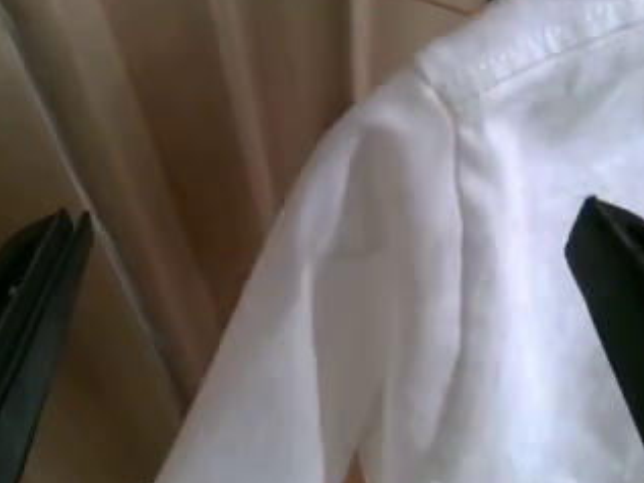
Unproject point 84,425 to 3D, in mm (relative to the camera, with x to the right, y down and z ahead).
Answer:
(-357, 275, 964)

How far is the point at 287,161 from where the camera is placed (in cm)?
97.3

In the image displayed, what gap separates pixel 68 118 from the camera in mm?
614

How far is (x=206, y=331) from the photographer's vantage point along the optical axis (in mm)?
1004

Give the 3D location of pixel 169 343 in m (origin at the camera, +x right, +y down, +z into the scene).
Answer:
(-0.218, 0.145, 0.928)

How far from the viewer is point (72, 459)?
3.200ft

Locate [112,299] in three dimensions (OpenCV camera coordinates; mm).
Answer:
(-260, 71, 804)

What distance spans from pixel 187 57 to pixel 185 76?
0.023 m

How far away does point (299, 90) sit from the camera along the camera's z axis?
0.894m

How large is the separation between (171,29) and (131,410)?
58.8cm

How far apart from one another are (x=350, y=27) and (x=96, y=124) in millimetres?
370

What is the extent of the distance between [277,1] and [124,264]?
14.11 inches

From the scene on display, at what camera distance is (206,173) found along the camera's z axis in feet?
2.791

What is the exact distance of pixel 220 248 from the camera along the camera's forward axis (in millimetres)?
968

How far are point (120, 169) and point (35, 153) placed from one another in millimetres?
86

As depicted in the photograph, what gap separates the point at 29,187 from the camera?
65.1 centimetres

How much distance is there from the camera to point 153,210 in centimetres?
77.4
